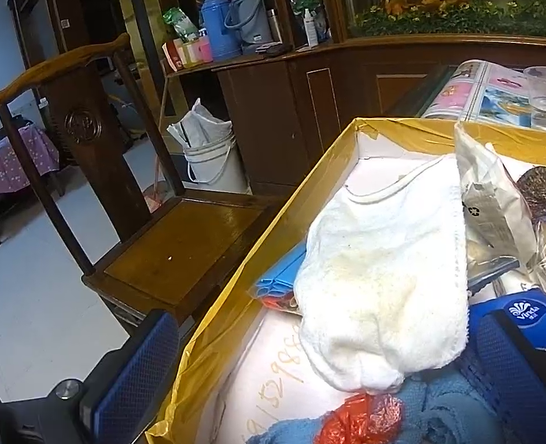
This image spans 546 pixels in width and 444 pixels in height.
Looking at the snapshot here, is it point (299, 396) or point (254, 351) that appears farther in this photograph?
point (254, 351)

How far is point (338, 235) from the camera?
0.17 meters

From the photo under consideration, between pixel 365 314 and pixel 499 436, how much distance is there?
0.07m

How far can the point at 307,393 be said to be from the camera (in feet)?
0.55

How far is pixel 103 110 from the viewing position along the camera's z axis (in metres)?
0.84

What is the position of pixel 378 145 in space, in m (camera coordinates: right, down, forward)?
(0.101, -0.074, 0.329)

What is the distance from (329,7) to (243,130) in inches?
28.79

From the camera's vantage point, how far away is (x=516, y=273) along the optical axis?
0.544 feet

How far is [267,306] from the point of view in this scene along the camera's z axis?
0.21 meters

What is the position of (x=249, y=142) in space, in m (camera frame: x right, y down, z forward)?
(-0.123, -0.395, 1.761)

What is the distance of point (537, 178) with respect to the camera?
186 mm

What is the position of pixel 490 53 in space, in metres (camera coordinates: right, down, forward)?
(0.773, -0.619, 1.014)

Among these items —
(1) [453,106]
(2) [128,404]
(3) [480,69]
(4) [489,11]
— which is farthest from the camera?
(4) [489,11]

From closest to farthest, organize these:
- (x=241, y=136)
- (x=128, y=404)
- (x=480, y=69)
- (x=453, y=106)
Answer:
(x=128, y=404)
(x=453, y=106)
(x=480, y=69)
(x=241, y=136)

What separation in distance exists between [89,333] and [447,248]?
1611mm

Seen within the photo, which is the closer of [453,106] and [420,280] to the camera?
[420,280]

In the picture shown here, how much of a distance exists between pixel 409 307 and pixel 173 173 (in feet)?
3.25

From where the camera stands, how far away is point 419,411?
0.12 m

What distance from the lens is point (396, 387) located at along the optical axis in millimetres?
116

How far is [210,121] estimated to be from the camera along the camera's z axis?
1.84 metres

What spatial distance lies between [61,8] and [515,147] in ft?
12.65

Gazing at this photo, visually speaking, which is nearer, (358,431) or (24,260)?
(358,431)

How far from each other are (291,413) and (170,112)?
83.67 inches
